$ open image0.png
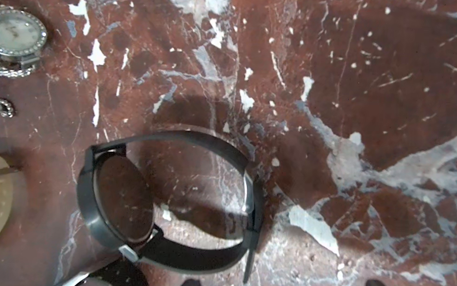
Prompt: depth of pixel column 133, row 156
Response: 17.1cm

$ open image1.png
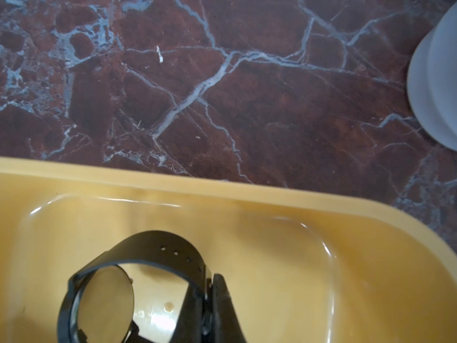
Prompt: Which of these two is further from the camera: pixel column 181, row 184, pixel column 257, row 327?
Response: pixel column 257, row 327

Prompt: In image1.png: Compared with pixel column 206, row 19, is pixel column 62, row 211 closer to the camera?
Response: yes

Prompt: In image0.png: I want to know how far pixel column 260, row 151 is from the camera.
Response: 14.5cm

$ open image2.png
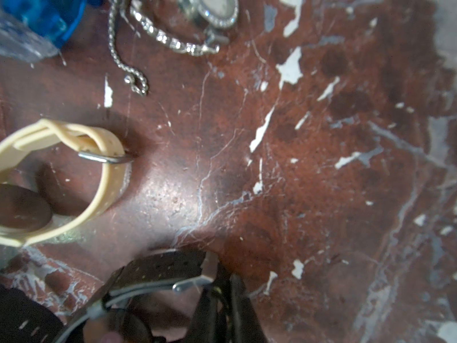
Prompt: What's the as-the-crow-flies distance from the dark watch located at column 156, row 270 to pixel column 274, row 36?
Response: 10.3cm

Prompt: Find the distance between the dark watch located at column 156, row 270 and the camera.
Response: 8.3cm

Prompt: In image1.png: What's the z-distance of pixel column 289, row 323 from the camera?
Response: 13.2cm

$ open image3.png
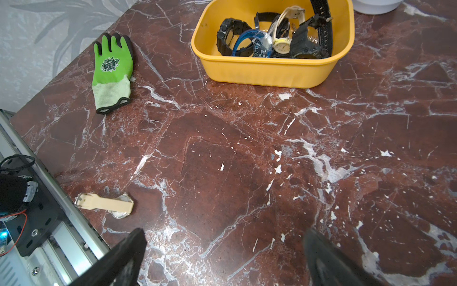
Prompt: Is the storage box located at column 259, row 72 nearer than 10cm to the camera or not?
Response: no

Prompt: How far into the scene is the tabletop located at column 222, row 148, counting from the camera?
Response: 26.2cm

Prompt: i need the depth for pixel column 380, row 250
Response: 18.1cm

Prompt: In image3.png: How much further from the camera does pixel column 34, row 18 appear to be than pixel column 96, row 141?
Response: 10.0cm

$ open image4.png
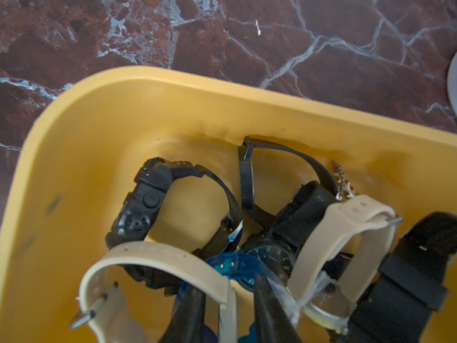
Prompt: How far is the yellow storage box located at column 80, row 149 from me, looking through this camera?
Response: 9.7cm

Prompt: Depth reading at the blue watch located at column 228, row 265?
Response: 11.0cm

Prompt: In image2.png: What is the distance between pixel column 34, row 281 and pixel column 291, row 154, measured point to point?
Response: 16.8cm

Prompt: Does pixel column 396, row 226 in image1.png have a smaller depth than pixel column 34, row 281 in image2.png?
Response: yes

